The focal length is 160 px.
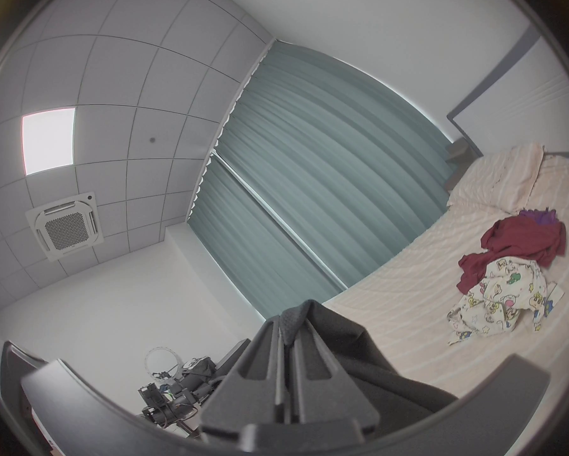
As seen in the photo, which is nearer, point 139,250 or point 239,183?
point 239,183

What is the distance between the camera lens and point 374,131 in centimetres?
125.7

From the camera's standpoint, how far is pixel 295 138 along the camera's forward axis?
1.620 m

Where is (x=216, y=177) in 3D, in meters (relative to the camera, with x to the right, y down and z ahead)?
(-1.021, -0.757, 2.313)

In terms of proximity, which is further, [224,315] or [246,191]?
[224,315]

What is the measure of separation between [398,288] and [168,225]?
3.409m

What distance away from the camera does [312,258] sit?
1.848 m

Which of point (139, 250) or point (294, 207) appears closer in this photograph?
point (294, 207)

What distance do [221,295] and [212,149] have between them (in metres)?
2.300

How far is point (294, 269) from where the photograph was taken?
2.024m

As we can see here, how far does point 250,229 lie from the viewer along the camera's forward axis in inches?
87.44

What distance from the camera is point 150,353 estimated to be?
58.84 inches

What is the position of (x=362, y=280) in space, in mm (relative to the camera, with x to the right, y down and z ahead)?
(672, 452, 1293)

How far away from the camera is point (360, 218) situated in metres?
1.520

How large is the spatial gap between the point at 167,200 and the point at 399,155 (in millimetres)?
3090

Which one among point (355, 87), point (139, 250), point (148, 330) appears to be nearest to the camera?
point (355, 87)

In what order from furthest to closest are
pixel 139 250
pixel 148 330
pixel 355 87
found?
pixel 139 250
pixel 148 330
pixel 355 87

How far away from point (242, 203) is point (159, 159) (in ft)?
4.123

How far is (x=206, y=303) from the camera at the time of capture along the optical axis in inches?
95.89

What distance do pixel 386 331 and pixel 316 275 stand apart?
4.269 ft

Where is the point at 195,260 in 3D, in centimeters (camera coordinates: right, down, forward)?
(-154.9, 55.2, 260.4)

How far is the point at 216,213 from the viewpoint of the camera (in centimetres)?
249.7

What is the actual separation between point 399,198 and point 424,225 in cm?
35.0
